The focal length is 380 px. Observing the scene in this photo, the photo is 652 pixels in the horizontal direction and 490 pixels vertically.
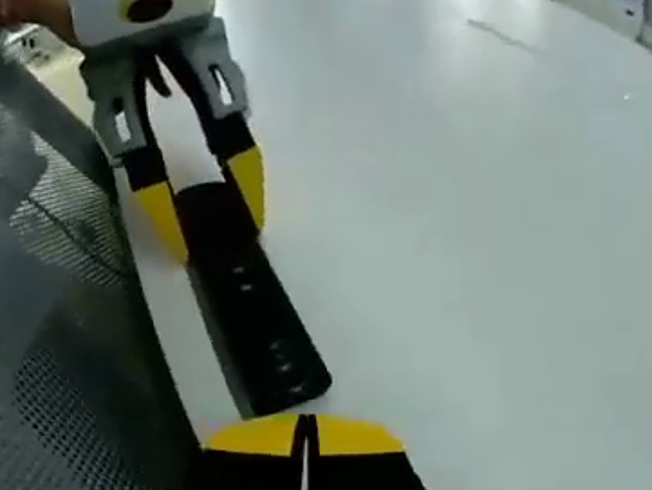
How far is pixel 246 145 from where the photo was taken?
204mm

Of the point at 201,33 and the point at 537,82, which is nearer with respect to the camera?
the point at 201,33

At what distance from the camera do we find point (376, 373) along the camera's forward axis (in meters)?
0.169

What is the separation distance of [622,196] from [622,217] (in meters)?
0.031

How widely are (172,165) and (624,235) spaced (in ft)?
1.140

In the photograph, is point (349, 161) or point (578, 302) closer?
point (578, 302)

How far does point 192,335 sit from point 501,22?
0.684m

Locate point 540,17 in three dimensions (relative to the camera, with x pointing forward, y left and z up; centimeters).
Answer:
(61.8, -47.4, 48.0)

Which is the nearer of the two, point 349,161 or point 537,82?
point 349,161

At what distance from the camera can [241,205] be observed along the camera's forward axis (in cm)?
21.4

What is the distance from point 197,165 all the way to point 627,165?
0.389 metres

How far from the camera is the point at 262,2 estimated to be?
596mm

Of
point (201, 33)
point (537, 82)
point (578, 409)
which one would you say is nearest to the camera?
point (578, 409)

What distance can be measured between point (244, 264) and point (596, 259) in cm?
22.2

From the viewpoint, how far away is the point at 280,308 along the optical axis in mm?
174

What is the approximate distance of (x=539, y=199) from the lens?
0.800ft

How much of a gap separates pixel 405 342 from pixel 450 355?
2.3cm

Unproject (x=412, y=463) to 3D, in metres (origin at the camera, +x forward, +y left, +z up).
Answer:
(0.141, -0.038, -0.093)

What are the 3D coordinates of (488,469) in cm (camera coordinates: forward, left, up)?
(13.6, -7.3, -9.9)

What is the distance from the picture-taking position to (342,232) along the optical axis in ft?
0.738

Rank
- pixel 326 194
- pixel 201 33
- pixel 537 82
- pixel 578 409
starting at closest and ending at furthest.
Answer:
pixel 578 409
pixel 201 33
pixel 326 194
pixel 537 82

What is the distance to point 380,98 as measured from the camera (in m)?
0.331

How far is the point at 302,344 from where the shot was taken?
0.164 m
